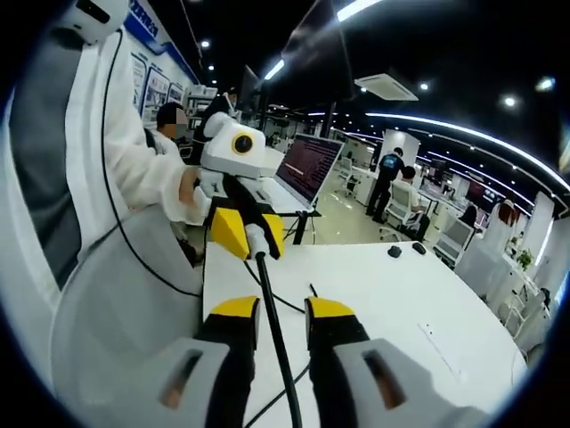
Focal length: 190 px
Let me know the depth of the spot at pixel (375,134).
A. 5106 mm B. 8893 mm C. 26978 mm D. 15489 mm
A
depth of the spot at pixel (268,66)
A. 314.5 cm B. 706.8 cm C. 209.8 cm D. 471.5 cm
A
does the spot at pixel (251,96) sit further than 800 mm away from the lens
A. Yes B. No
A
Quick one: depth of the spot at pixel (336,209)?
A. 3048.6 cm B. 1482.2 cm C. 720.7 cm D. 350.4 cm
D
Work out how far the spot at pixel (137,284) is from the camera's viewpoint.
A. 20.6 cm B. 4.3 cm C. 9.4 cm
A
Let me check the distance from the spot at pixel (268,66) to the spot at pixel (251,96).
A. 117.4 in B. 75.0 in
A
